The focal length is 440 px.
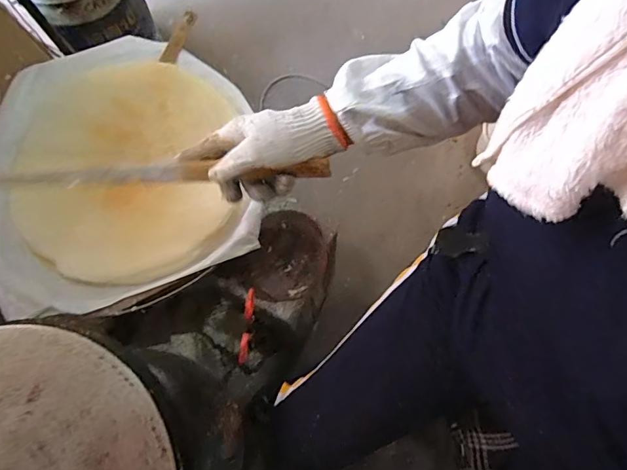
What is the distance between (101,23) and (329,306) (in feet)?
3.328

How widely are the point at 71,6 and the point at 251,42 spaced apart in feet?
1.750

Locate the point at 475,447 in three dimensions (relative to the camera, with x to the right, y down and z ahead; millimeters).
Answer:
(221, 288, 580)

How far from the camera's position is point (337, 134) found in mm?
441

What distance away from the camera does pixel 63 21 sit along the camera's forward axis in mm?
1173

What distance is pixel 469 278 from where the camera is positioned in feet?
1.524

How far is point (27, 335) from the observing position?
511mm

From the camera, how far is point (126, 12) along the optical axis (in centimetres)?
127.9

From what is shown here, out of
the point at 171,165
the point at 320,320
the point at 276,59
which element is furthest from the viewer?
the point at 276,59

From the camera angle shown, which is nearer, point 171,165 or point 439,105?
point 439,105

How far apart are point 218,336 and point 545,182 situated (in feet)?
3.176

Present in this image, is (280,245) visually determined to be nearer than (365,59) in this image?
No

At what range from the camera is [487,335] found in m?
0.453

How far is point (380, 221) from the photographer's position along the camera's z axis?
1.240 meters

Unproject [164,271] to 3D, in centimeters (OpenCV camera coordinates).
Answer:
(-23.0, 5.8, 68.5)

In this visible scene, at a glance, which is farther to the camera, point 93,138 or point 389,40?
point 389,40

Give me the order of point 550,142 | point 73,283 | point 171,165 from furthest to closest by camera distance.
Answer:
point 73,283 → point 171,165 → point 550,142

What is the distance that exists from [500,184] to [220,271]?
57.0cm

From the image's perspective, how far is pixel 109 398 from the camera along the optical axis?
18.94 inches

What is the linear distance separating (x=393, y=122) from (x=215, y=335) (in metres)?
0.814

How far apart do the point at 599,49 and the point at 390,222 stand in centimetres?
105.1

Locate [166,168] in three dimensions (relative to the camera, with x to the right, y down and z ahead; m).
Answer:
(-0.161, -0.073, 0.491)

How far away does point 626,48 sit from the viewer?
18.7 centimetres
